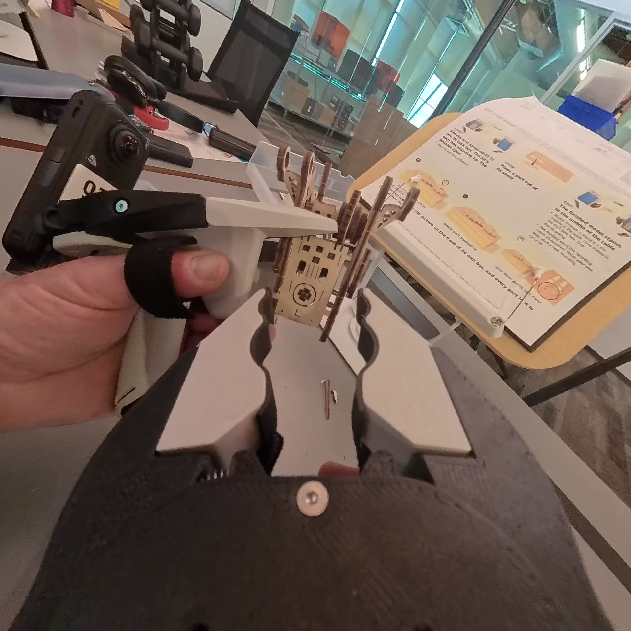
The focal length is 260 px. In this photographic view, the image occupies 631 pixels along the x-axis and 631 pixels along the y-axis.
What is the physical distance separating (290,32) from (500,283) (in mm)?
1500

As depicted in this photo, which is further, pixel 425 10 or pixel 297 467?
pixel 425 10

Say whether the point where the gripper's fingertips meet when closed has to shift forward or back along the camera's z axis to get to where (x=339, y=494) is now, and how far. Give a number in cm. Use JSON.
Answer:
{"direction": "back", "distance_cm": 10.2}

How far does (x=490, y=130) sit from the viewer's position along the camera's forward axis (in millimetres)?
373

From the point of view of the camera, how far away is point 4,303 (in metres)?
0.113

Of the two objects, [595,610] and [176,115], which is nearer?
[595,610]

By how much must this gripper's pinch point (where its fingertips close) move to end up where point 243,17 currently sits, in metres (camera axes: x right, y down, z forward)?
(-0.351, -1.425, 1.127)

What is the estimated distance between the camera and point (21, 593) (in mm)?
154

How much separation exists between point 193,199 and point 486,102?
50.0cm

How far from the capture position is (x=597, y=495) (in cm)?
45.2

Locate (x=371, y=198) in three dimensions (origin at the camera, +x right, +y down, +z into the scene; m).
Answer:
(0.078, -0.162, 0.368)

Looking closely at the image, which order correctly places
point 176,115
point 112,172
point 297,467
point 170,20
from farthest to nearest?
1. point 170,20
2. point 176,115
3. point 297,467
4. point 112,172

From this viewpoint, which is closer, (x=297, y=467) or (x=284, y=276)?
(x=284, y=276)

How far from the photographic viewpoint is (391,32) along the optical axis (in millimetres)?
4235

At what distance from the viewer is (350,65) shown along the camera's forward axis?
437.9 centimetres

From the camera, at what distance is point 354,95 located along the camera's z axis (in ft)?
14.993

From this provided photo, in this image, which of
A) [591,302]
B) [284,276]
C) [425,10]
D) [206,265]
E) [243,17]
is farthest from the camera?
[425,10]

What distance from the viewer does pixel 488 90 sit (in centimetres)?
366.1

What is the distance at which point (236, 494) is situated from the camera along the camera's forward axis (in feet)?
0.163

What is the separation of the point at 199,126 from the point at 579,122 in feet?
5.133

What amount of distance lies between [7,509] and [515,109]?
71.7cm

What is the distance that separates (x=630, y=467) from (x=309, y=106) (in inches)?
234.20

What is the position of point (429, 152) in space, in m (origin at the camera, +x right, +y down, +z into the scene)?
(0.163, -0.233, 0.380)

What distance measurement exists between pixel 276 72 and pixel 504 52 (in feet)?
13.949

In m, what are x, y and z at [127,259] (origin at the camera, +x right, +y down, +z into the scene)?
(-0.084, -0.025, 0.119)

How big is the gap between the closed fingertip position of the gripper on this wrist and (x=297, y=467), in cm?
20.6

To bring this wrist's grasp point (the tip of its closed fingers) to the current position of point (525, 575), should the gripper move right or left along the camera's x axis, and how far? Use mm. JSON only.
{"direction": "right", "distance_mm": 32}
